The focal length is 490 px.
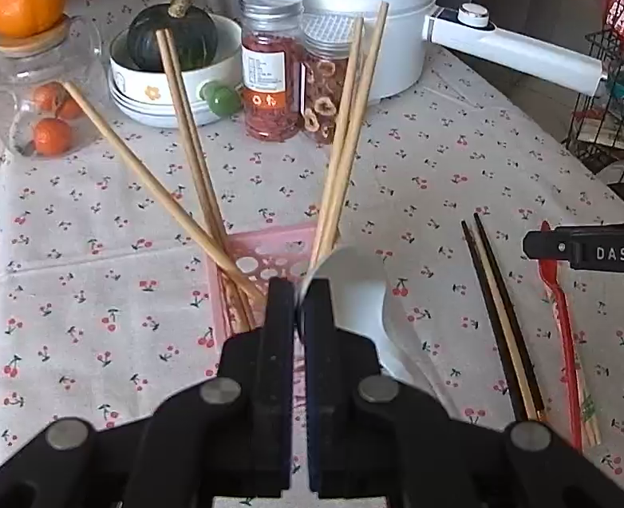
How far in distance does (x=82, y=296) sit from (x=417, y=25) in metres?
0.42

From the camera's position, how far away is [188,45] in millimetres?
456

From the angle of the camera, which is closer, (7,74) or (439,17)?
(7,74)

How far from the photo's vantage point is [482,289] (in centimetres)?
37.8

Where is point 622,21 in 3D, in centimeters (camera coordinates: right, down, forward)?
(39.1, -26.8, 46.9)

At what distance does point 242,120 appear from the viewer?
51.5cm

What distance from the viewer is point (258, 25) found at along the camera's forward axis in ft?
1.31

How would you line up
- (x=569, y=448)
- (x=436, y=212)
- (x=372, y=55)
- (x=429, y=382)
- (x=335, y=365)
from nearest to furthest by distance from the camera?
(x=569, y=448), (x=335, y=365), (x=372, y=55), (x=429, y=382), (x=436, y=212)

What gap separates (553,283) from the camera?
0.36 meters

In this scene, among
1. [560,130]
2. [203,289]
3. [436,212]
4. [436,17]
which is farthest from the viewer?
[560,130]

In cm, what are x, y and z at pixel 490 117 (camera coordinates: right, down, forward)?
(21.4, -15.6, 54.0)

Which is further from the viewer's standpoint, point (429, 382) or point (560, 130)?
point (560, 130)

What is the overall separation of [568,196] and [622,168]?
0.688 ft

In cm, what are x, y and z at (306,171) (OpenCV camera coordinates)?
(-0.6, -7.9, 46.7)

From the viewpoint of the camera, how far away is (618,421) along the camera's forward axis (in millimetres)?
293

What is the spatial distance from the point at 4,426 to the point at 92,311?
115 mm

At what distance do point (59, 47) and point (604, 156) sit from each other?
701mm

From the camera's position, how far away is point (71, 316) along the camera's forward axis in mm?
342

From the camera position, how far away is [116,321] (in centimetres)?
34.5

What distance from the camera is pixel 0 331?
32.6 cm

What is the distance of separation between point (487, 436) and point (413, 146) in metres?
0.45

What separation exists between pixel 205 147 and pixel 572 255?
368 mm

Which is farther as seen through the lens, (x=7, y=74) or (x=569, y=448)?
(x=7, y=74)
